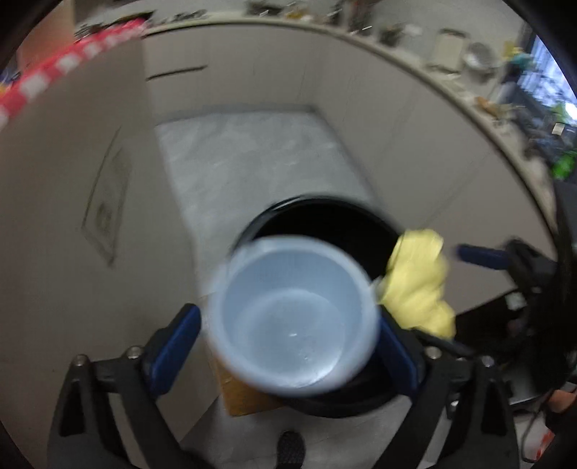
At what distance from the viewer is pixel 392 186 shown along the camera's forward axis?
3.377 ft

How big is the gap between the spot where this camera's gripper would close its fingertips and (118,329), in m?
0.209

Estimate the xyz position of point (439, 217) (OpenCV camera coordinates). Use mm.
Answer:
(686, -128, 778)

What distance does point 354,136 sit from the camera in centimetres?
121.9

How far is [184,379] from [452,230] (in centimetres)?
104.4

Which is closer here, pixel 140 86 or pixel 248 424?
pixel 140 86

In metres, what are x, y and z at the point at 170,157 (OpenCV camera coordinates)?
(-0.690, -0.550, 1.172)

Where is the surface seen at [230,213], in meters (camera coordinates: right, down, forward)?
(-0.245, -0.157, 1.039)

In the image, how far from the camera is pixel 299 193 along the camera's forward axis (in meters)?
1.169

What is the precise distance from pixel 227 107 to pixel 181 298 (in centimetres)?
150.3

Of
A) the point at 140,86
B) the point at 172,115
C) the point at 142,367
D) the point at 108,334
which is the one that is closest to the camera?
the point at 142,367

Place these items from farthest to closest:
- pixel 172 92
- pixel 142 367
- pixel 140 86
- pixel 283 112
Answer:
pixel 283 112, pixel 172 92, pixel 140 86, pixel 142 367

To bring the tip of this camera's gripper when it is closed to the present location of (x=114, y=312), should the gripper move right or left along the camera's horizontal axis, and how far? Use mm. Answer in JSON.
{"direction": "left", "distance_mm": 192}

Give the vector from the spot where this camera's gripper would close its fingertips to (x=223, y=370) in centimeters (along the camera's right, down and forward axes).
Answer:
(-10.8, 19.8, 22.6)

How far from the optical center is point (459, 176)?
619 mm

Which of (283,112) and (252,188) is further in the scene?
(283,112)

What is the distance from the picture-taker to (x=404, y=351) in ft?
0.244

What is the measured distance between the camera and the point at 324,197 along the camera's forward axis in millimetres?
259

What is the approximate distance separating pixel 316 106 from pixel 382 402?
1.890 metres

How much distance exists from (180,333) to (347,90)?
153.3cm

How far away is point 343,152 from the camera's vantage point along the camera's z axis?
140.2 centimetres

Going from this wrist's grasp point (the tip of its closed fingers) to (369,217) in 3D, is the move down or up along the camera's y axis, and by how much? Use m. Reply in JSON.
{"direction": "up", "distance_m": 0.071}

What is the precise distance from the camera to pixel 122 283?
23.2 cm

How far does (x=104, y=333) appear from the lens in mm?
159

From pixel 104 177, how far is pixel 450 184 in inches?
40.90

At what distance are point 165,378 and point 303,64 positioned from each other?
70.89 inches

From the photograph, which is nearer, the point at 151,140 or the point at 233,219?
the point at 151,140
